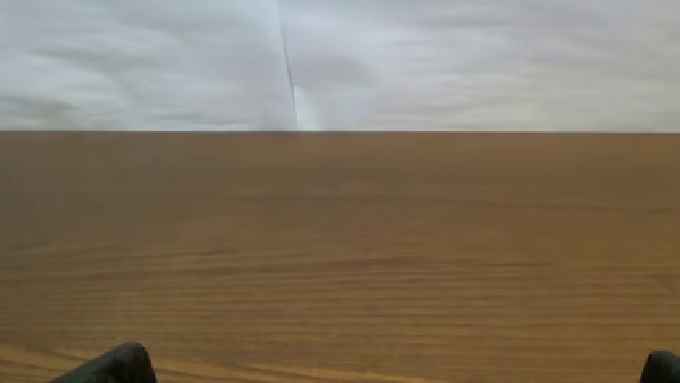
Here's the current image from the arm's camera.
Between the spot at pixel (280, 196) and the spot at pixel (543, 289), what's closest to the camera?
the spot at pixel (543, 289)
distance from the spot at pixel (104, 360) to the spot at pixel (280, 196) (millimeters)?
about 436 mm
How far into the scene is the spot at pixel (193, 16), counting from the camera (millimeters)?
about 635 mm
